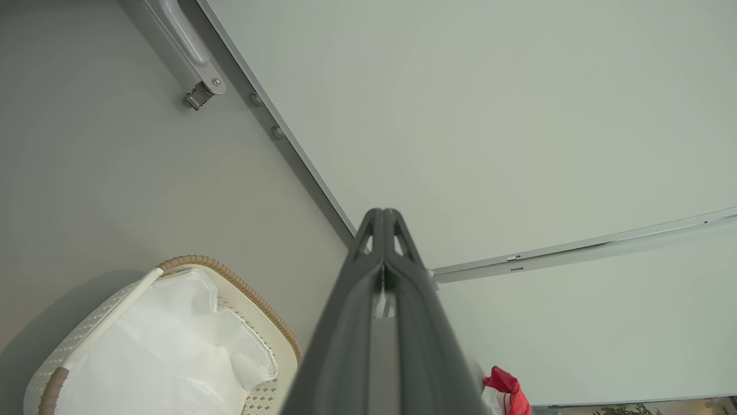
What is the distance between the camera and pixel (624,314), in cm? That's 82.5 centimetres.
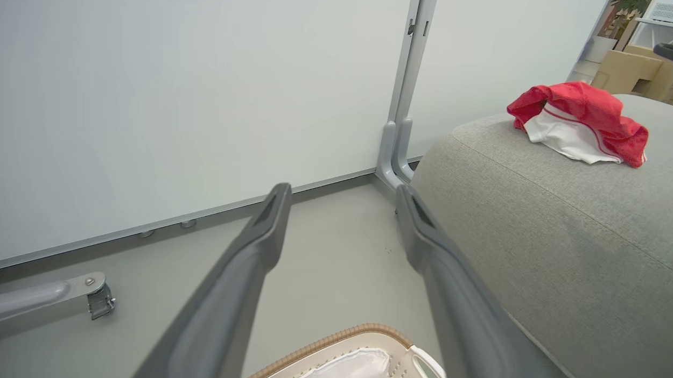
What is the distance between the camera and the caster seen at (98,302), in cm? That's 47.4 centimetres.
